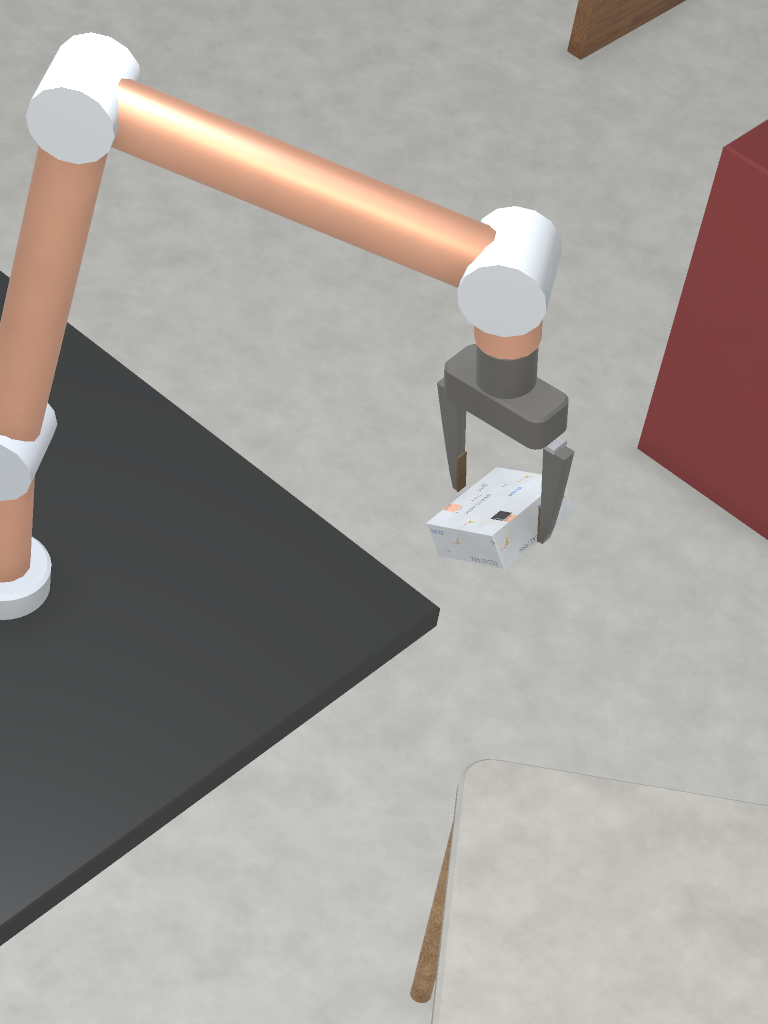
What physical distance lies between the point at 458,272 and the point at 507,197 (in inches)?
98.69

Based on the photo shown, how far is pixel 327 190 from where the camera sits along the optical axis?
6.560 ft

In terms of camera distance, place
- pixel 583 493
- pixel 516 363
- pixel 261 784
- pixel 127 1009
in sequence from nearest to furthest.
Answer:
pixel 516 363 → pixel 127 1009 → pixel 261 784 → pixel 583 493

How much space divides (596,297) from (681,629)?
0.760 m

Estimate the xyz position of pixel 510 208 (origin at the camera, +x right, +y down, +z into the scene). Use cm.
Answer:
(10.2, -24.5, 203.8)

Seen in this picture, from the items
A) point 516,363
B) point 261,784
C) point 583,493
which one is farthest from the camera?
point 583,493

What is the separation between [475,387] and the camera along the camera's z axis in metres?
2.116

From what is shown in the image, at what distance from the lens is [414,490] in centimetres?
393.3

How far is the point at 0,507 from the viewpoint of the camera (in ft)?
7.619

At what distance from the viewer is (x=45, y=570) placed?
2.413m

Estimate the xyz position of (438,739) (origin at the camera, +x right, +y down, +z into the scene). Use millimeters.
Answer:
(77, 323, 3585)

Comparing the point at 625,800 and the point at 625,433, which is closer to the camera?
the point at 625,800

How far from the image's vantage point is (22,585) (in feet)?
7.859

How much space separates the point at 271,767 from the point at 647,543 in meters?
0.764

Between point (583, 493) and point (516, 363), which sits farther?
point (583, 493)

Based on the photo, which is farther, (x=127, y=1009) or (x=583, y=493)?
(x=583, y=493)

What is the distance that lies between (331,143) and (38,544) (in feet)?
7.275

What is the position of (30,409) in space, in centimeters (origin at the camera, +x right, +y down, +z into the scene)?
(-31.3, -9.1, 223.7)

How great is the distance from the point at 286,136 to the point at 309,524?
2.091 meters

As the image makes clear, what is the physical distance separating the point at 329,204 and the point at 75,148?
0.678ft

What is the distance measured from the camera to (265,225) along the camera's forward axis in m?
4.340

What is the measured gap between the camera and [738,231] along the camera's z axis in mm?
3693

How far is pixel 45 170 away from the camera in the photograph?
2.044 m
